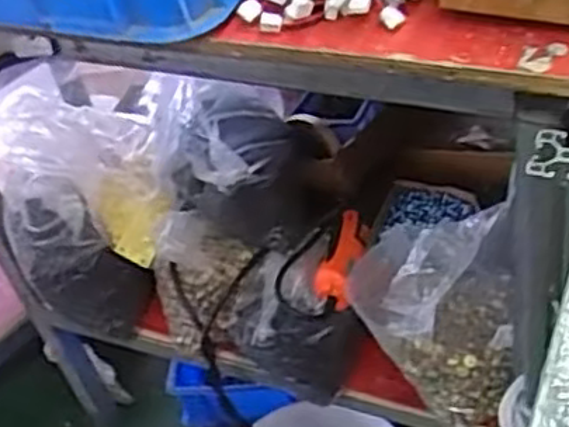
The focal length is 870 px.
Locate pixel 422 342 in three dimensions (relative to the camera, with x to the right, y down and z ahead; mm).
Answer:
(130, 121, 811)

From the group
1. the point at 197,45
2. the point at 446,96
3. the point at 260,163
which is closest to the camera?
the point at 446,96

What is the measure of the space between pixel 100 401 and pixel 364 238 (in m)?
0.604

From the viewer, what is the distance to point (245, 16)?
640mm

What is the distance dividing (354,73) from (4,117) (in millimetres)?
436

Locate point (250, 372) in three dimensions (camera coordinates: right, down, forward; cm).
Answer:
(-3.8, 18.2, 100.0)

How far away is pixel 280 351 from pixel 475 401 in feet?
0.680

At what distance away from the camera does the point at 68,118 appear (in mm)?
884

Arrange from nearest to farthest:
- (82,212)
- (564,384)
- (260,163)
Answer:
(564,384) < (260,163) < (82,212)

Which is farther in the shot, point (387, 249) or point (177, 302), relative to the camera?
point (177, 302)

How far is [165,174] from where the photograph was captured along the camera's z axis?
0.936 metres

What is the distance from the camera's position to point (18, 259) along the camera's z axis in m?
0.994

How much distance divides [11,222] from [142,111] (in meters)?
0.286

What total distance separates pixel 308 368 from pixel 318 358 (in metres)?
0.015

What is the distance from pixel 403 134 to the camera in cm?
100.1

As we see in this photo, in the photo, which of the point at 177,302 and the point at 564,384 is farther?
the point at 177,302

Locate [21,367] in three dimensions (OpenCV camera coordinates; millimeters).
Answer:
(-410, 241, 1403)

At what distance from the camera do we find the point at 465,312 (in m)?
0.883

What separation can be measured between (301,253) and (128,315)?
8.91 inches

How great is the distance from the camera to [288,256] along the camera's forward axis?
95.1 cm

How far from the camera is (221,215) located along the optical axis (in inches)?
37.77

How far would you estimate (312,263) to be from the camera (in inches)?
38.22

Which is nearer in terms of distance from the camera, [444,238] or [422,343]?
[444,238]
